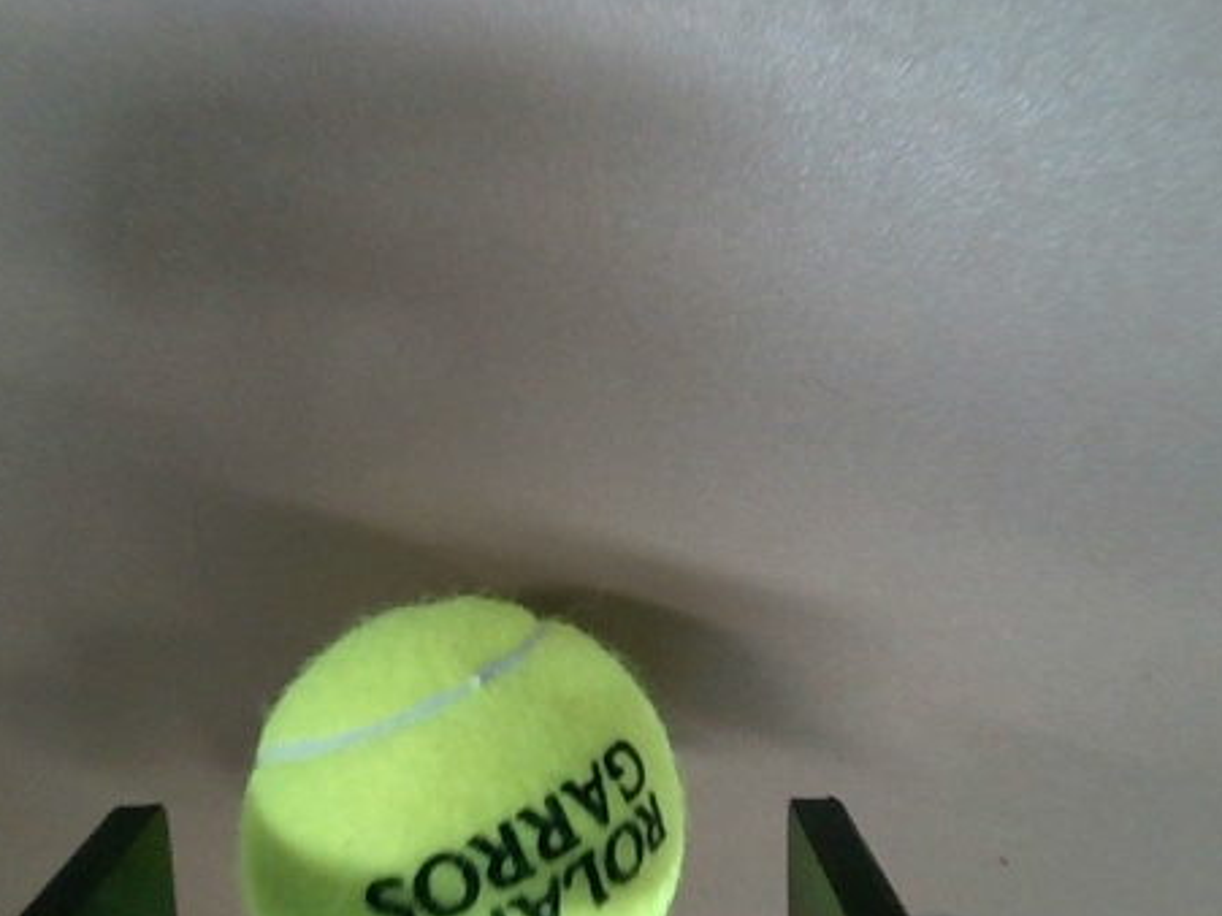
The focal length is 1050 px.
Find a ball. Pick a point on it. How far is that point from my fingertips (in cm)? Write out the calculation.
Where the fingertips would meet: at (481, 830), depth ≈ 16.4 cm
Ball: at (464, 849), depth ≈ 13.3 cm
Ahead = object depth - fingertip depth = 13.3 - 16.4 = -3.1 cm
Right of the fingertips ≈ 0.0 cm
Down from the fingertips ≈ -0.9 cm
Total distance = sqrt(ahead^2 + right^2 + down^2) = sqrt((-3.1)^2 + 0.0^2 + (-0.9)^2) = 3.2 cm
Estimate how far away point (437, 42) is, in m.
0.157
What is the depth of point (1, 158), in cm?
16.6
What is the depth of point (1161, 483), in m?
0.174
